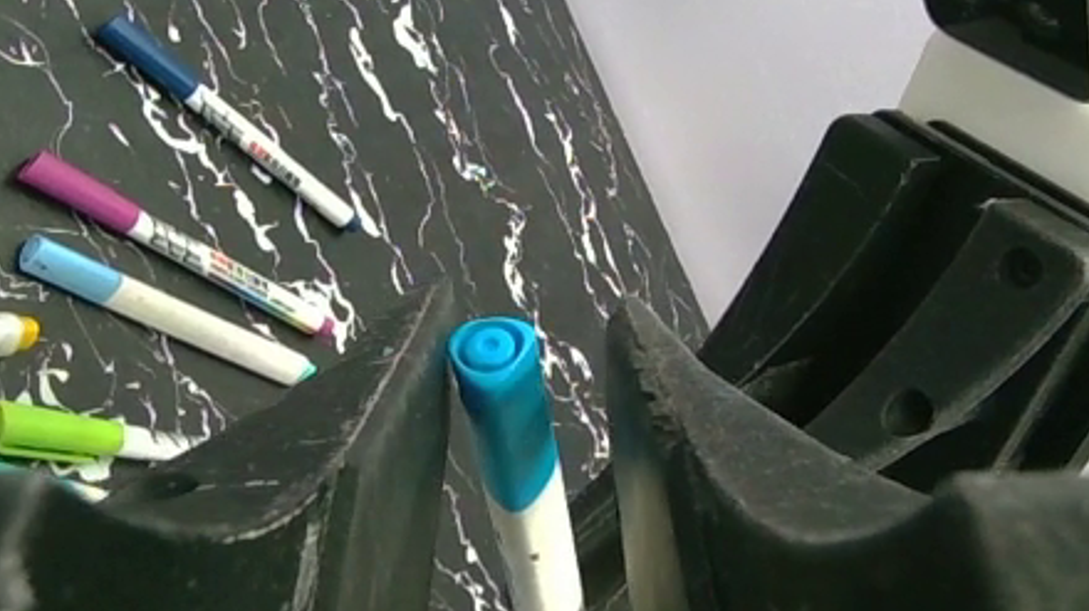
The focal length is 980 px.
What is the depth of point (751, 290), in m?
0.205
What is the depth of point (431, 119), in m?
0.543
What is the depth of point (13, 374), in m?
0.295
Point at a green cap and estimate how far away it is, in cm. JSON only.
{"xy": [28, 431], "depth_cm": 28.3}
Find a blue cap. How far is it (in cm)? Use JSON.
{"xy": [496, 367], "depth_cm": 13.2}
